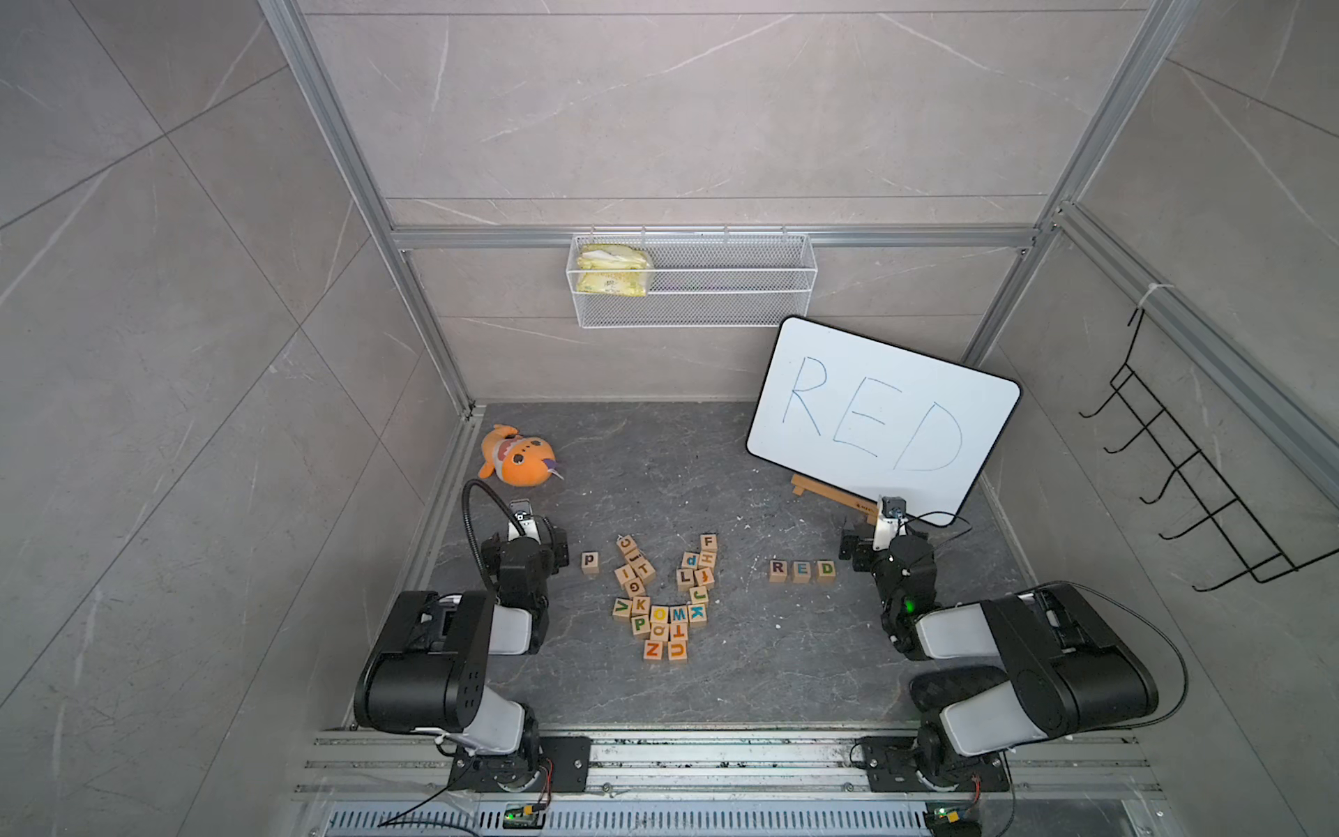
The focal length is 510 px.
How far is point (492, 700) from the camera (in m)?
0.577
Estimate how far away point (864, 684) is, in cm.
83.0
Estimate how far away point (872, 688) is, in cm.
82.5
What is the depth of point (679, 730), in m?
0.802
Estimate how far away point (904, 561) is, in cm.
71.3
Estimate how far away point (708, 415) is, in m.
1.212
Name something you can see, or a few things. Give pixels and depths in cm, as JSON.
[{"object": "wooden block green P", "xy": [641, 625], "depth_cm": 86.2}, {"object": "wooden block green V", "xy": [621, 607], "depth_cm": 88.1}, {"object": "wooden easel stand", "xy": [800, 484], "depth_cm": 103.5}, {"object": "orange plush toy", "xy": [515, 458], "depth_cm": 101.4}, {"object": "whiteboard with RED written", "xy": [869, 417], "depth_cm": 94.6}, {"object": "white wire mesh basket", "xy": [609, 291], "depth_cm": 88.1}]
